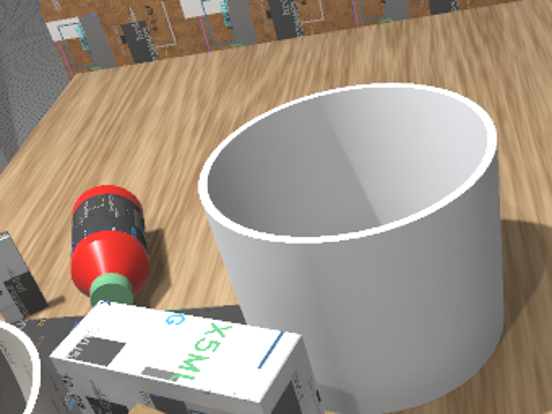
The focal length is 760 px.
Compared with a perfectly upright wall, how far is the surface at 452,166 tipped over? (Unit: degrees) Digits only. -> 1
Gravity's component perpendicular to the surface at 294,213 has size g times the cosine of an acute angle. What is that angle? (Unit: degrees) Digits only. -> 89
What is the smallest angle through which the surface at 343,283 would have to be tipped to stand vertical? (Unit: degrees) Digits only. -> 1
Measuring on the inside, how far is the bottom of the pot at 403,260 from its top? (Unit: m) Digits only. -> 0.129
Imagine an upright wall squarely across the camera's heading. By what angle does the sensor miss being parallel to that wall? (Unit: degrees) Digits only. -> 32
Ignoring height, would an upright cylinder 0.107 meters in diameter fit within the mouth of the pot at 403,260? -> Yes
